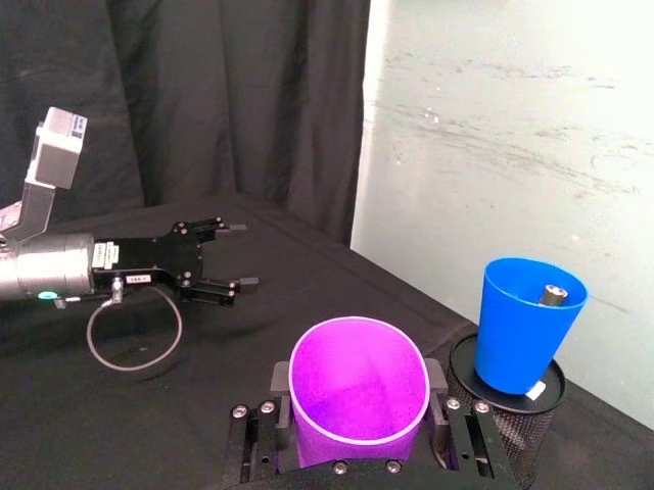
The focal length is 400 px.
The real-world distance between the spot at <367, 97> and the spot at <323, 120> is approximately 12.5 cm.
Depth-wise, the spot at <367, 97> exceeds the spot at <29, 101> by 31.4 cm.
The camera depth at the spot at <595, 355> is 69.5 cm.
From the viewpoint of this photo, the spot at <255, 64> is 79.5 cm away.
Measured point to point, the spot at <141, 474> and the spot at <89, 204> are 58.6 cm apart.
The camera depth at the spot at <323, 120> is 92.4 cm.
In camera coordinates, the spot at <141, 474> has a depth of 31.7 cm.
The camera depth at the spot at <89, 204> is 75.0 cm.
